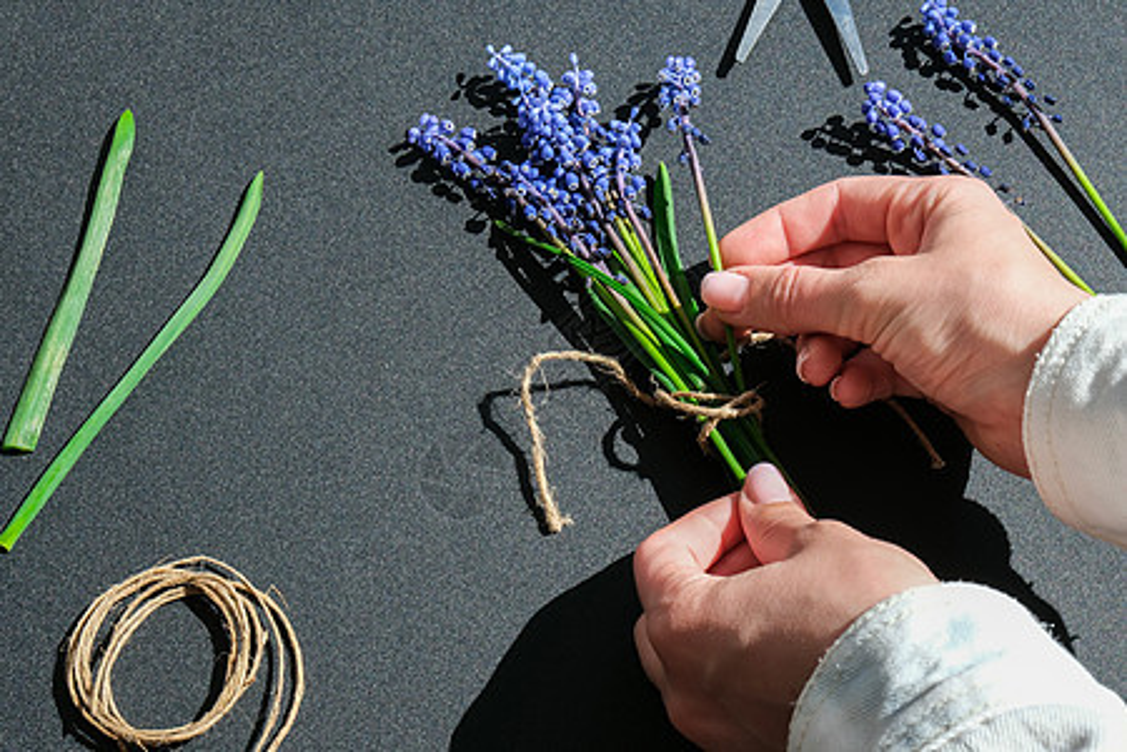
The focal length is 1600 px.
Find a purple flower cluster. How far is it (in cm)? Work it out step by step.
Position in the image: (554, 156)
Edge pixels: (424, 116), (644, 214)
Apparent size = √((644 - 424)² + (214 - 116)²) = 241 px
Physical size ≈ 7.1 cm
Depth = focal length · physical size / apparent size = 1600 · 7.1 / 241 = 47.1 cm
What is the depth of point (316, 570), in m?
0.451
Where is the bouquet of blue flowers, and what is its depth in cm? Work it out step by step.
Position in the image: (609, 231)
Edge pixels: (499, 51), (745, 472)
Apparent size = √((745 - 499)² + (472 - 51)²) = 488 px
Physical size ≈ 14.4 cm
Depth = focal length · physical size / apparent size = 1600 · 14.4 / 488 = 47.2 cm
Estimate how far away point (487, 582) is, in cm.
45.4
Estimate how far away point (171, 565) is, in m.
0.449
